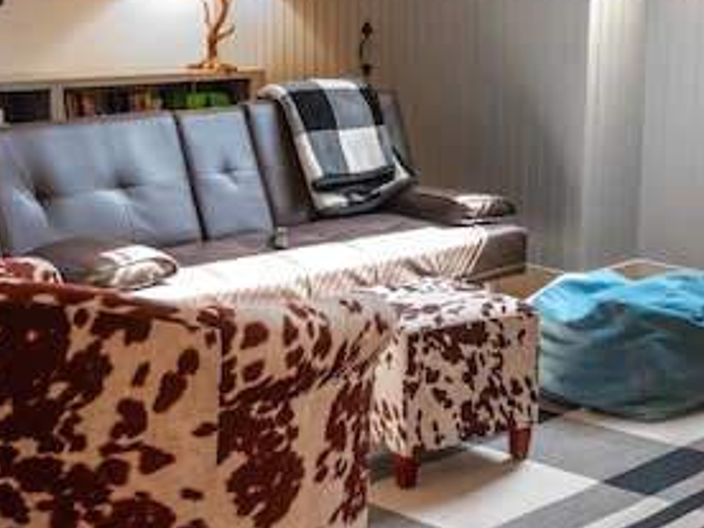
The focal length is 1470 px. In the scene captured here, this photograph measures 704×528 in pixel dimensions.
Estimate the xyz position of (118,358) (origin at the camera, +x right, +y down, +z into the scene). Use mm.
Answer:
(-338, 136, 2127)

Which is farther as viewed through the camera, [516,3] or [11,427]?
[516,3]

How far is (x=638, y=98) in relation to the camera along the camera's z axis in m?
5.81

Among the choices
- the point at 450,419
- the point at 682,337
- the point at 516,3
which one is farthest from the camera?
the point at 516,3

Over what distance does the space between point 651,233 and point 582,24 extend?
3.00 ft

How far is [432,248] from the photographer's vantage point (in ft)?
15.9

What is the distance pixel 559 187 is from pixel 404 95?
89 centimetres

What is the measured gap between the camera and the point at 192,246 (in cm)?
471

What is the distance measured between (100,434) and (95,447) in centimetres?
2

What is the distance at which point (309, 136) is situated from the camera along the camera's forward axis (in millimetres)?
5191

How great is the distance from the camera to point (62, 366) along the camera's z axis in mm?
2119

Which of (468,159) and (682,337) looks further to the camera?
(468,159)

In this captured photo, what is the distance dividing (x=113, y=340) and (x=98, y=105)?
13.8ft

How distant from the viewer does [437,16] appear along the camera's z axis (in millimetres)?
6018

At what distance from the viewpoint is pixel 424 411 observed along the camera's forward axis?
12.1ft

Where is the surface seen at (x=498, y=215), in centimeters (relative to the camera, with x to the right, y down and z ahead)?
(52, -17, 518)

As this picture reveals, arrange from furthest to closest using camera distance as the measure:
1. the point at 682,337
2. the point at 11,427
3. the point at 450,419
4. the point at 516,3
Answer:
the point at 516,3, the point at 682,337, the point at 450,419, the point at 11,427

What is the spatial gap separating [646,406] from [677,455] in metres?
0.32

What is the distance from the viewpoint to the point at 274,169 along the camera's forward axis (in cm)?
514

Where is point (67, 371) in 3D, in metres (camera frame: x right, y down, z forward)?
(-0.41, 0.15, 2.12)

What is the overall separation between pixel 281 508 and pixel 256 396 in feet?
0.78

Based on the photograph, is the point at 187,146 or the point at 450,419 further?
the point at 187,146

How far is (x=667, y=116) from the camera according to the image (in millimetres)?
5750
